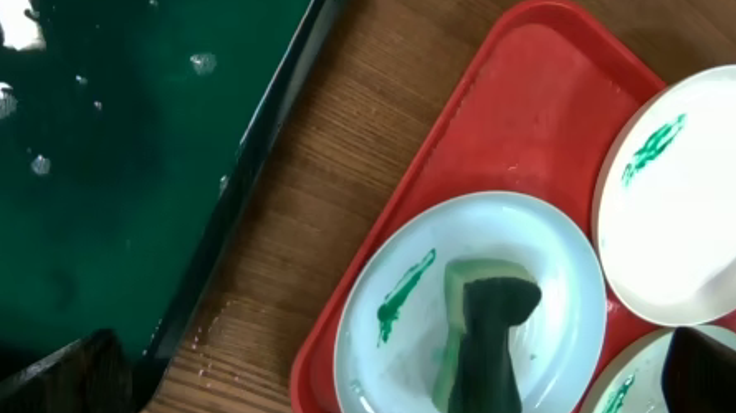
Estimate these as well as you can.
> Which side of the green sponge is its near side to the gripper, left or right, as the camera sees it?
left
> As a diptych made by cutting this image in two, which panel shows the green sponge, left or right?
right
